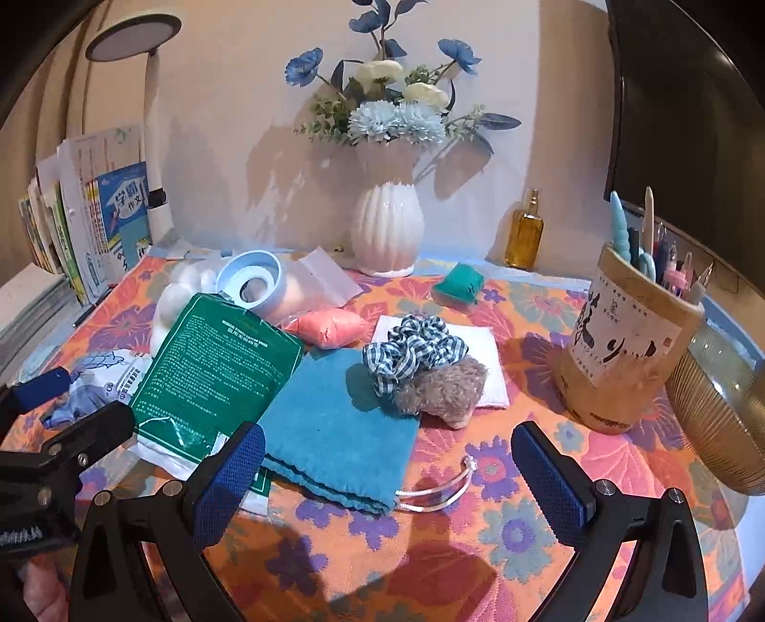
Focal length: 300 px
Q: If the gripper were lined up over the green packet @ (211, 369) but meant to reach the checked scrunchie, which way should it shift in the image, right or left?
[A] left [B] right
A: [B]
Q: Which would survive longer if the image were gradually cropped from the right: the checked scrunchie or the green packet @ (211, 369)?
[A] the checked scrunchie [B] the green packet
A: [B]
Q: Could the gripper sweep through the whole right half of the photo and hit the amber bottle @ (524, 235)?
[A] yes [B] no
A: [A]
Q: Reading this image like a line of English text, which would you reach first, the brown fuzzy toy or the blue tape roll?
[A] the brown fuzzy toy [B] the blue tape roll
A: [B]
Q: If a detector's box slid from the amber bottle @ (524, 235) onto the blue tape roll by mistake, did it slide right or left?
[A] left [B] right
A: [A]
